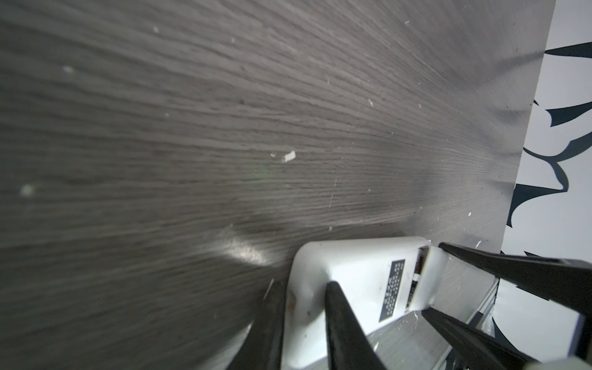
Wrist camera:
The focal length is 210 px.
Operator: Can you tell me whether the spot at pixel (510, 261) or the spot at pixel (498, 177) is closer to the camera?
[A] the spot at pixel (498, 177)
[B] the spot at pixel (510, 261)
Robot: [B] the spot at pixel (510, 261)
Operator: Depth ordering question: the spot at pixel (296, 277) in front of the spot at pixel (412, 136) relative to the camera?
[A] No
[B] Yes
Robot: [B] Yes
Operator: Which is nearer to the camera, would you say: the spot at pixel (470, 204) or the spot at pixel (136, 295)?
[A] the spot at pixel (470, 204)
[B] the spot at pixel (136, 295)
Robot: [B] the spot at pixel (136, 295)
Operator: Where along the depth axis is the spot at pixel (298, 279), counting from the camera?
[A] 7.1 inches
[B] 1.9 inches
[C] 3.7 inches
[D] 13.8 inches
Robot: [C] 3.7 inches
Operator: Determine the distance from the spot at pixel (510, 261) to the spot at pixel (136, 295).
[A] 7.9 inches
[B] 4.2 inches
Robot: [A] 7.9 inches
